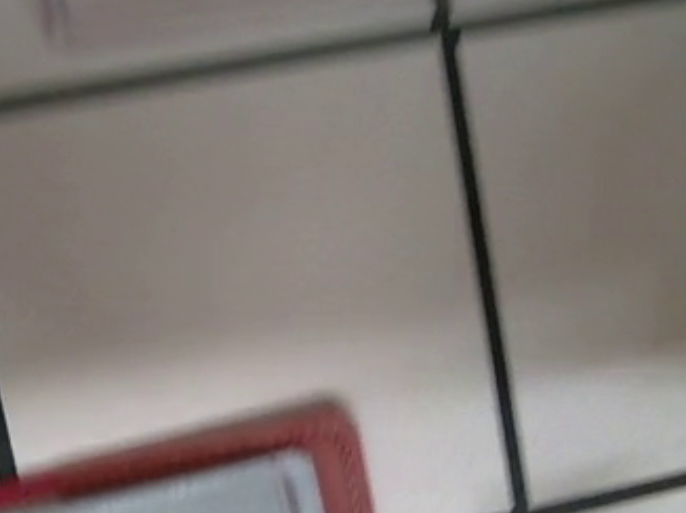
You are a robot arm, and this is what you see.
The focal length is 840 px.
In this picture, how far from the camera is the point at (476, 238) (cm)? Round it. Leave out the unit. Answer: 17
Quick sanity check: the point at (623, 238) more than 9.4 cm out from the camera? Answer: yes
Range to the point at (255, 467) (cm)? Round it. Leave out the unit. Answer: 16
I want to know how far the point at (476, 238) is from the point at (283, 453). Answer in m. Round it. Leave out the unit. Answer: 0.06
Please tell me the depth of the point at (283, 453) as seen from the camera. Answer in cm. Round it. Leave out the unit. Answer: 16
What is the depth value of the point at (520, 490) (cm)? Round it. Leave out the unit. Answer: 18
